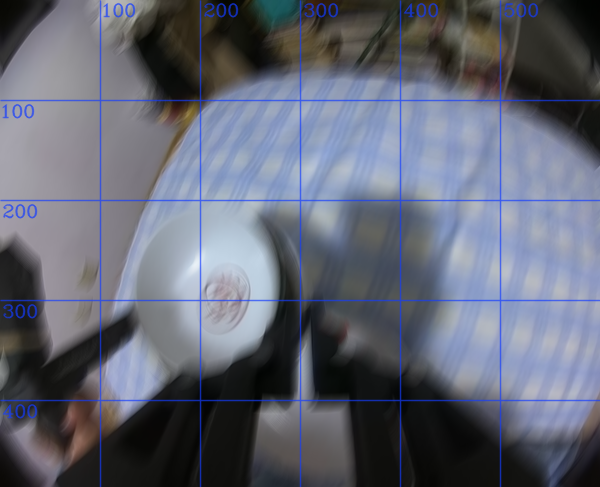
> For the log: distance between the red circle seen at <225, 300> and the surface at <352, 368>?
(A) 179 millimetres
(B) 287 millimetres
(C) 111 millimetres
(C)
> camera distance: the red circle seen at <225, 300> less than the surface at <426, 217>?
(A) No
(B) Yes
(B)
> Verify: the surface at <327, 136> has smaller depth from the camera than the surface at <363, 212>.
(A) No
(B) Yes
(A)
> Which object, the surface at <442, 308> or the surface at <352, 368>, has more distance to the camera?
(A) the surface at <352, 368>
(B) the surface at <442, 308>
(B)
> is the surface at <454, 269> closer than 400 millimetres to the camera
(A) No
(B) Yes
(B)
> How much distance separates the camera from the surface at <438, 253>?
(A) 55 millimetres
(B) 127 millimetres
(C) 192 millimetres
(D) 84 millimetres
(C)
